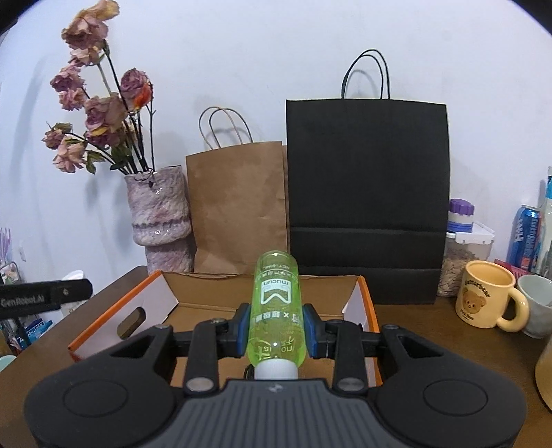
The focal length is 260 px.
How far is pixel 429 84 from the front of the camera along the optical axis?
1.147 ft

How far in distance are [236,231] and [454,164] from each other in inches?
17.74

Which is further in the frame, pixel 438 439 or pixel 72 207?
pixel 72 207

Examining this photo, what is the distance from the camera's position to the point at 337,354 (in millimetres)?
73

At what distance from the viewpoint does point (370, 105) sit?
1.023 ft

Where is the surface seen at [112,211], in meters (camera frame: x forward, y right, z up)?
(0.625, -0.475, 0.109)

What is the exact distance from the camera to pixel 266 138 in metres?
0.466

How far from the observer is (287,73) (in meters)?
0.408

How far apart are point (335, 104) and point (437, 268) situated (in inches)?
11.87

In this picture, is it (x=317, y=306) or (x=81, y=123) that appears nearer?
(x=317, y=306)

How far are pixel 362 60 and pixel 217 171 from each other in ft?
1.168

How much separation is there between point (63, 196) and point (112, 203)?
0.307 m

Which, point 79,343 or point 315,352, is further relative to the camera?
point 79,343

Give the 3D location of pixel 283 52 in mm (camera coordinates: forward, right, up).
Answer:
(391, 12, 383)

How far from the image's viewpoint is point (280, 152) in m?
0.426

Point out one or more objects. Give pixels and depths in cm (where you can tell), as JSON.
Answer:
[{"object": "pale cup", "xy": [538, 303]}, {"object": "green transparent bottle", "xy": [277, 310]}, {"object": "black paper bag", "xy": [367, 193], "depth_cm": 35.4}, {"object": "yellow bear mug", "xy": [485, 296], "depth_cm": 27.6}, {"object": "brown paper bag", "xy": [238, 203], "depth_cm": 45.5}]

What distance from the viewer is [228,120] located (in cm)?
46.8

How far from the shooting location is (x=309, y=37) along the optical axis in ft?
1.208
